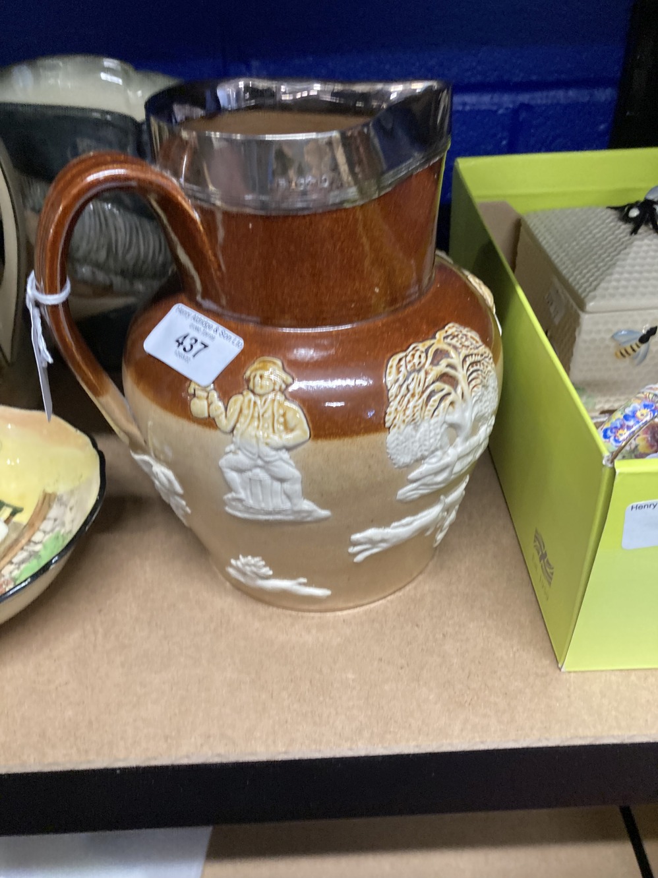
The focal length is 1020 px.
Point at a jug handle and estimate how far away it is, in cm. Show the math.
Pixel: (58, 243)
Edges: (121, 438), (124, 154)
Span in pixels = √((124 − 121)² + (438 − 154)²) = 284 px
Real span ≈ 11.8 cm
Distance = focal length × real span ÷ span in pixels = 1020 × 11.8 ÷ 284 = 42.4 cm
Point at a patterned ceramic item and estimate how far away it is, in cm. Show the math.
Pixel: (299, 331)
Edges: (254, 81), (342, 607)
Span in pixels = √((342 − 254)² + (607 − 81)²) = 533 px
Real span ≈ 22.7 cm
Distance = focal length × real span ÷ span in pixels = 1020 × 22.7 ÷ 533 = 43.4 cm
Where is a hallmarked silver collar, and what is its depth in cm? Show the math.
Pixel: (299, 156)
Edges: (153, 150), (448, 134)
Span in pixels = √((448 − 153)² + (150 − 134)²) = 295 px
Real span ≈ 11.8 cm
Distance = focal length × real span ÷ span in pixels = 1020 × 11.8 ÷ 295 = 40.8 cm
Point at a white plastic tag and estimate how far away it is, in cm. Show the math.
Pixel: (37, 333)
Edges: (32, 271), (48, 419)
Span in pixels = √((48 − 32)² + (419 − 271)²) = 149 px
Real span ≈ 6.5 cm
Distance = focal length × real span ÷ span in pixels = 1020 × 6.5 ÷ 149 = 44.5 cm
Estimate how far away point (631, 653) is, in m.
0.485
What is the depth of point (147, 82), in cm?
56.3
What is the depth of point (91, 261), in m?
0.575
